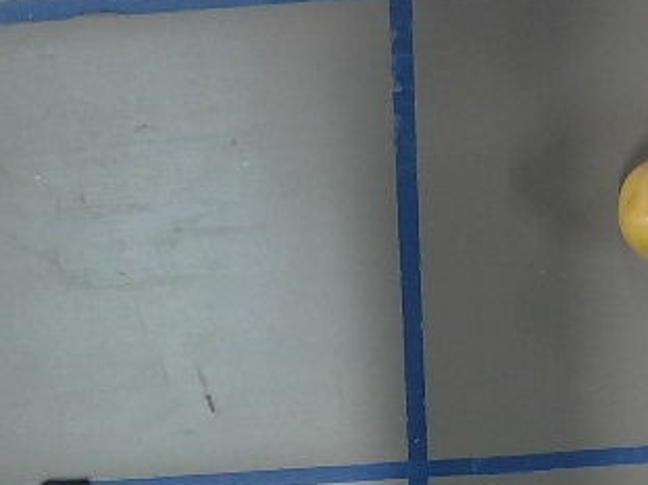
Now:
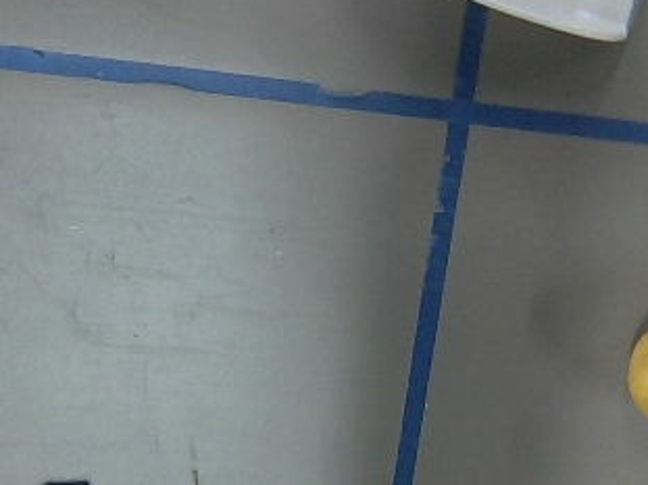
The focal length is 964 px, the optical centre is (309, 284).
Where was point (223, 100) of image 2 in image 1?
[159, 19]
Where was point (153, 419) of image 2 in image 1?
[156, 352]
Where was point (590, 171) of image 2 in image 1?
[544, 18]
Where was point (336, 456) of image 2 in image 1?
[343, 356]
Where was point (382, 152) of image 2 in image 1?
[328, 41]
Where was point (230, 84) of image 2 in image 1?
[162, 1]
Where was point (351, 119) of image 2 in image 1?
[290, 13]
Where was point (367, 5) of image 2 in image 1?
out of view
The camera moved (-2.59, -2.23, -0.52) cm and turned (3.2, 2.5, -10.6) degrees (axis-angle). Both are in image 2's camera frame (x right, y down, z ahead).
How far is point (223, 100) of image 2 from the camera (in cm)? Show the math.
Same point in image 1: (159, 19)
Lens distortion: small
With the camera's turn undone = (159, 19) rotated by (-3.2, -2.5, 10.6) degrees = (164, 48)
Shift in x = 164 - 223 = -59 px
Pixels from centre = 164 - 309 = -145 px
Depth = (focal length · move right - pixels from centre · move ahead) / shift = (964 · (-2.59) - (-145) · (-0.52)) / (-59) = (-2496.76 - 75.4) / (-59) = -2572.16 / (-59) = 43.6 cm
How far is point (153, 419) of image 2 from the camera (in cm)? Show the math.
Same point in image 1: (156, 352)
Lens distortion: small
With the camera's turn undone = (156, 352) rotated by (-3.2, -2.5, 10.6) degrees = (97, 373)
Shift in x = 97 - 153 = -56 px
Pixels from centre = 97 - 309 = -212 px
Depth = (focal length · move right - pixels from centre · move ahead) / shift = (964 · (-2.59) - (-212) · (-0.52)) / (-56) = (-2496.76 - 110.24) / (-56) = -2607 / (-56) = 46.6 cm
